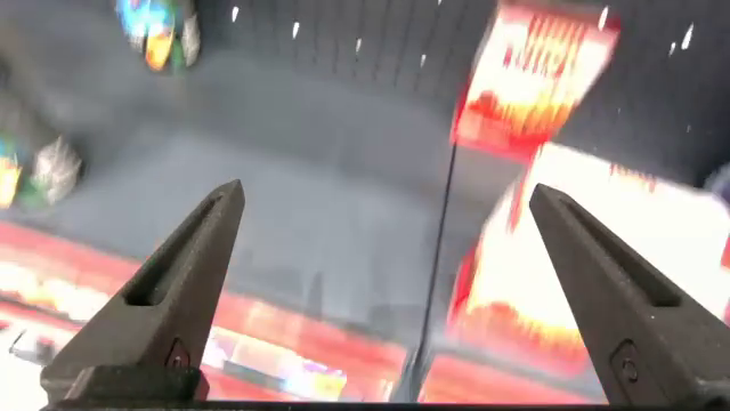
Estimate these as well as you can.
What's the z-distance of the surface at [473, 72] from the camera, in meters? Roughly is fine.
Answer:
About 0.40 m
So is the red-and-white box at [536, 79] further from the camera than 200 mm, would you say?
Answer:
Yes
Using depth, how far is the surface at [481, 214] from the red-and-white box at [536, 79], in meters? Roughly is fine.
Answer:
About 0.15 m
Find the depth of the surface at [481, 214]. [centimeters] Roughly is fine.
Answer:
About 36 cm
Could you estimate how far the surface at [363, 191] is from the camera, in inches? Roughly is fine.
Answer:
About 14 in
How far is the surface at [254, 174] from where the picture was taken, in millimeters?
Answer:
About 362 mm
